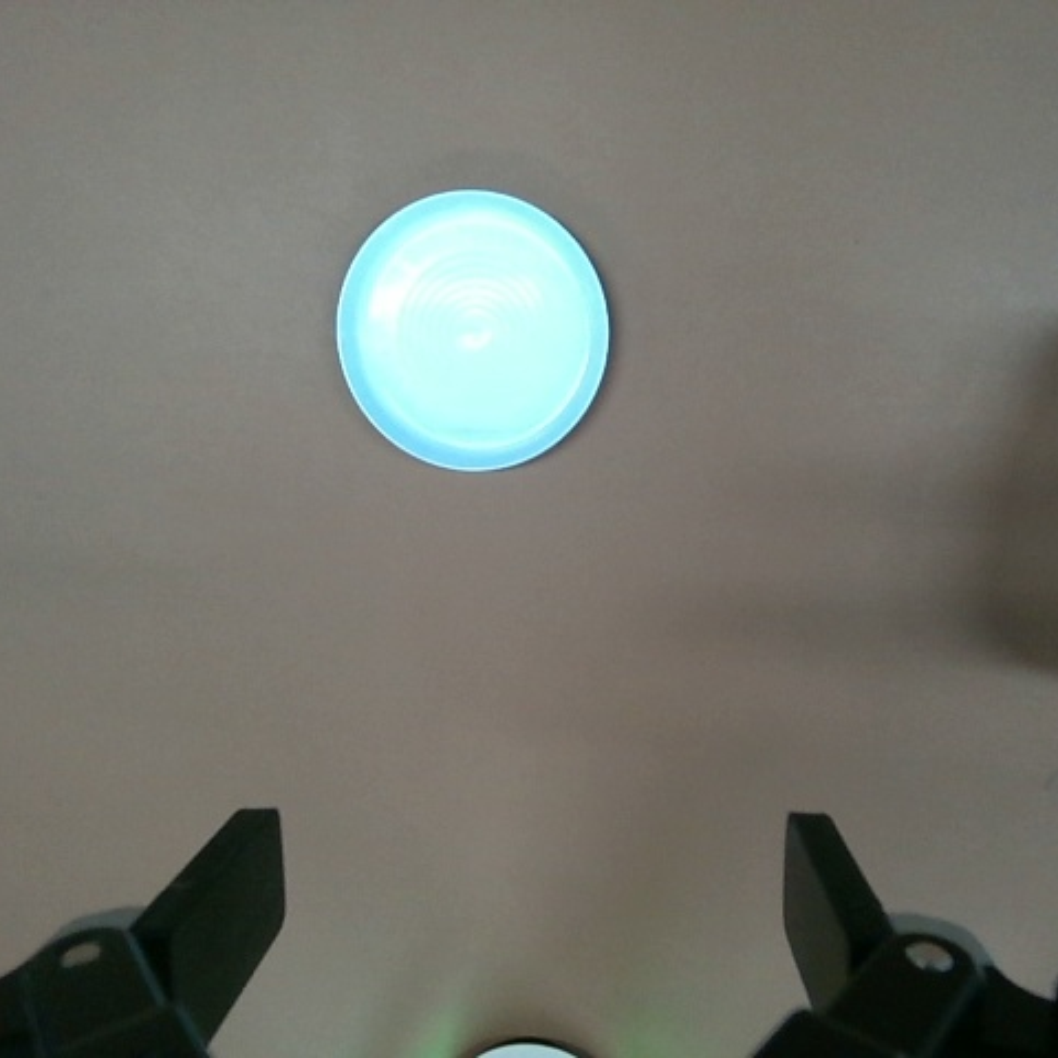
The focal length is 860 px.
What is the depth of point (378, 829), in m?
0.673
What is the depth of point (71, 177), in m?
0.586
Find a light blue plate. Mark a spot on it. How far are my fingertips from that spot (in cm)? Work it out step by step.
Where the fingertips would meet: pixel (533, 861), depth ≈ 16.4 cm
Light blue plate: pixel (474, 318), depth ≈ 58.3 cm
Forward = object depth - fingertip depth = 58.3 - 16.4 = 41.9 cm
Right of the fingertips ≈ -6.6 cm
Down from the fingertips ≈ -21.3 cm
Total distance = √(forward² + right² + down²) = √(41.9² + (-6.6)² + (-21.3)²) = 47.5 cm
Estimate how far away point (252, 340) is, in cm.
60.2
